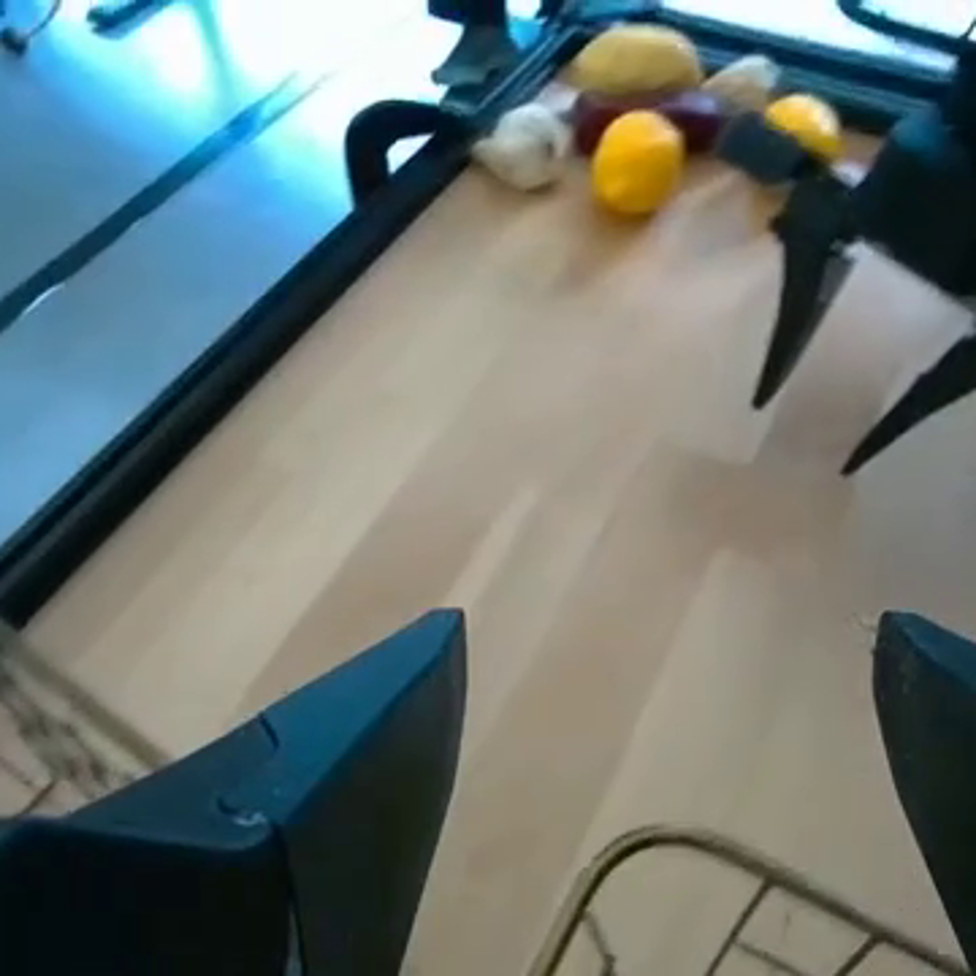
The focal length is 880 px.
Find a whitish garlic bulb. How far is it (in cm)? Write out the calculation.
Position in the image: (521, 150)
Edge pixels: (501, 178), (558, 116)
Span in pixels = √((558 - 501)² + (178 - 116)²) = 84 px
Real span ≈ 4.9 cm
Distance = focal length · real span / span in pixels = 880 · 4.9 / 84 = 51.3 cm
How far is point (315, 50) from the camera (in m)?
2.386
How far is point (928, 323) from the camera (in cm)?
47.8
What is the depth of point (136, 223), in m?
1.911
